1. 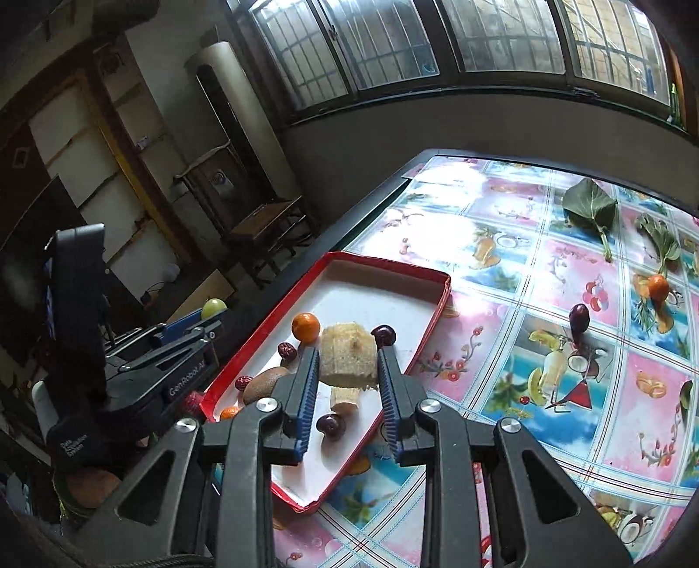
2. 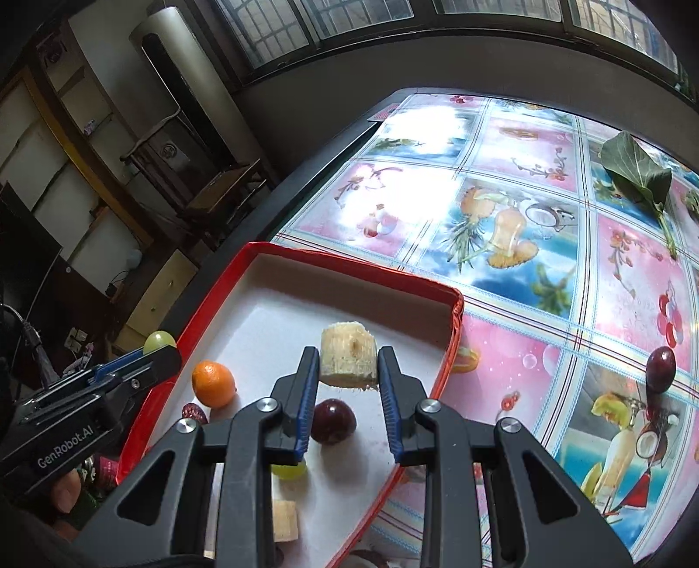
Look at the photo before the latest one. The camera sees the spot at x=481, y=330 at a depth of 26 centimeters.
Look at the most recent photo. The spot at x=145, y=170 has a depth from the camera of 103 centimeters.
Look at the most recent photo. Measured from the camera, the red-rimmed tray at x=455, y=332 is 13 centimeters away.
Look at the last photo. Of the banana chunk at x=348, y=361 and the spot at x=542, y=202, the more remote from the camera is the spot at x=542, y=202.
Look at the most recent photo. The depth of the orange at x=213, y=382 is 17 centimeters.
